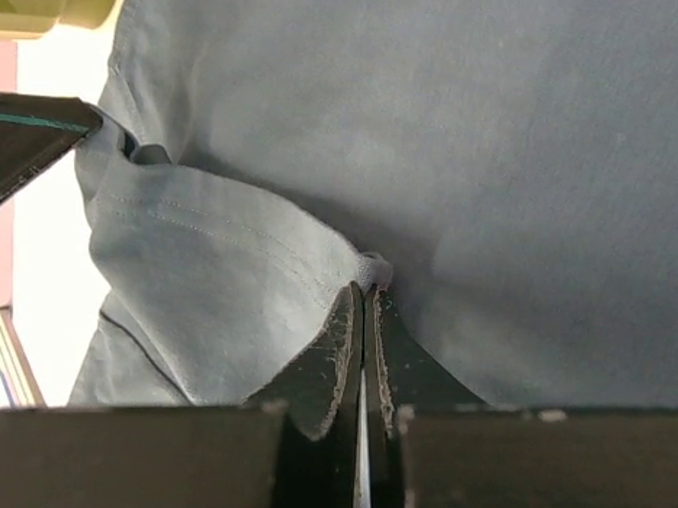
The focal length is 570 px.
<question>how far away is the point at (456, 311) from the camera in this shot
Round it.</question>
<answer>around 15 centimeters</answer>
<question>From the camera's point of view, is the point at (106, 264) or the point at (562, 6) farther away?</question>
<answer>the point at (106, 264)</answer>
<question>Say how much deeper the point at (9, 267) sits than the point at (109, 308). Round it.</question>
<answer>around 32 centimeters</answer>
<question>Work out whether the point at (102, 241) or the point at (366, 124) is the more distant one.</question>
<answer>the point at (102, 241)</answer>
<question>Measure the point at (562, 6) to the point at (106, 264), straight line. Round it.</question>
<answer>around 19 centimeters</answer>
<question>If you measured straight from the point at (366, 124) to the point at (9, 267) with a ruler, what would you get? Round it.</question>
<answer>around 58 centimeters</answer>
